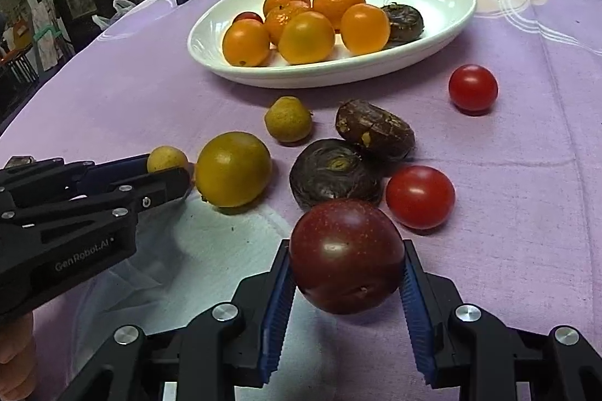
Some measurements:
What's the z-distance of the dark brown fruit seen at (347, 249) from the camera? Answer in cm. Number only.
9.5
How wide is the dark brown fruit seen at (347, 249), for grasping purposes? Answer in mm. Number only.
35
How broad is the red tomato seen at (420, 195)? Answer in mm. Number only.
30
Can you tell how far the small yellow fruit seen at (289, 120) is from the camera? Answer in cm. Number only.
18.5
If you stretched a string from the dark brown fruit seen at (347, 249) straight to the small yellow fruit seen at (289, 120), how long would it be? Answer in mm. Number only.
108
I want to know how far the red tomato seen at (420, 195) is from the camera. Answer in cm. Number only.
13.9
